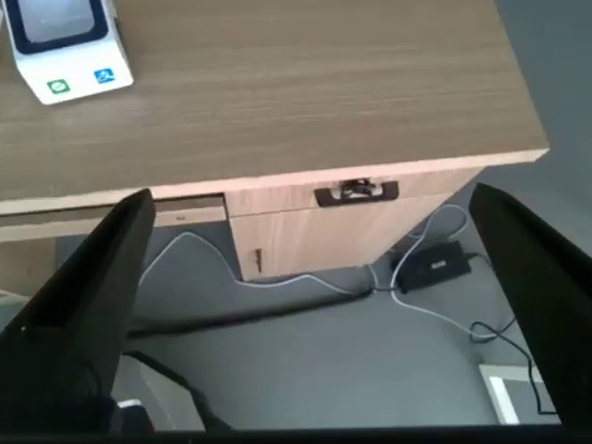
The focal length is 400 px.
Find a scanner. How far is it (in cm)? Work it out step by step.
Pixel: (63, 43)
Endpoints: (13, 56), (116, 30)
Size in pixels = sqrt((116 - 13)**2 + (56 - 30)**2) = 106 px
Real size ~ 9.6 cm
Depth = focal length * real size / size in pixels = 400 * 9.6 / 106 = 36.2 cm
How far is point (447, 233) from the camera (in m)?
1.27
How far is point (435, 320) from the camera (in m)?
1.13
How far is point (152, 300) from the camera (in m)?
1.05
